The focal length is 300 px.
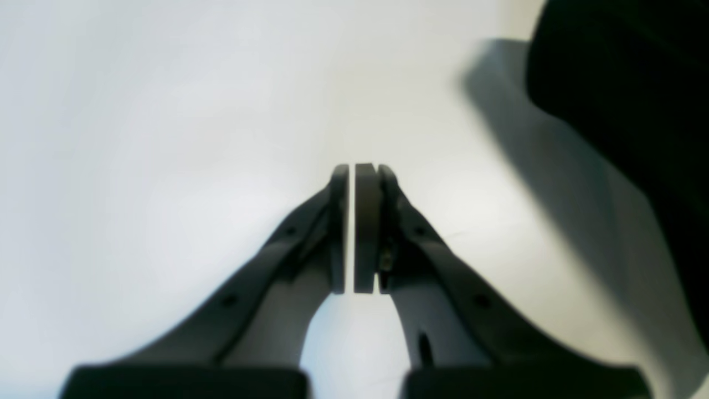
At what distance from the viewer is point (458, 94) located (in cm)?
16.4

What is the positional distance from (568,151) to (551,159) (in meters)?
0.01

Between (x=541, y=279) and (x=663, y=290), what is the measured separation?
62 mm

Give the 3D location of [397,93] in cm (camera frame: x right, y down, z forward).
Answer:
(2.0, -5.9, 16.2)

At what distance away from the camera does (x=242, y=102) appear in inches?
6.10

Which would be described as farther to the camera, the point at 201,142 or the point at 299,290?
the point at 201,142

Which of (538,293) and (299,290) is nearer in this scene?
(299,290)

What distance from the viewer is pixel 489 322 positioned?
5.7 cm

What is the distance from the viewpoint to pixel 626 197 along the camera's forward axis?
15.5cm

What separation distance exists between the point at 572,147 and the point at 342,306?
0.477 ft

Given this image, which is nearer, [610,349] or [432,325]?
[432,325]

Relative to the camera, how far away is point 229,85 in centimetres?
15.7

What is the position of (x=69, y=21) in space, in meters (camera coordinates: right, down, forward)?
(-0.160, -0.100, 0.162)

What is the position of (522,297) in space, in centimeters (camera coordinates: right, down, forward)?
(7.5, 4.4, 13.9)

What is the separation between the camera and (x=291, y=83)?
0.16 metres

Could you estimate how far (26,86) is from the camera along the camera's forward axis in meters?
0.15

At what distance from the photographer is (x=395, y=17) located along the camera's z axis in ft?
0.57

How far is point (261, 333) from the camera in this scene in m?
0.06

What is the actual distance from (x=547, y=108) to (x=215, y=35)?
184 millimetres

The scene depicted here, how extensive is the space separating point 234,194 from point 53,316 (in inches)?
3.56

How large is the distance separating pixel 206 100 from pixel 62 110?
0.07m
